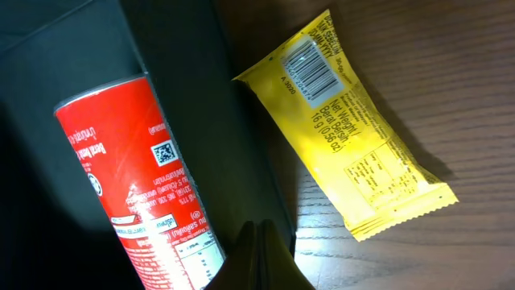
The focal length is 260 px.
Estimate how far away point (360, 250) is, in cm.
16.6
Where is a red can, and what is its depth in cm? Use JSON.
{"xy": [142, 177], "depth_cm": 9.7}
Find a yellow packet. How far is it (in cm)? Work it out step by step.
Pixel: (363, 138)
Endpoints: (281, 45), (402, 221)
Span in the image = √((402 − 281)² + (221 − 45)²) = 214 px
Real span ≈ 11.3 cm
Distance from the camera = focal length × real span ÷ span in the image = 260 × 11.3 ÷ 214 = 13.7 cm
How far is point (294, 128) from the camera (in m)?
0.134
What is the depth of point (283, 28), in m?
0.137
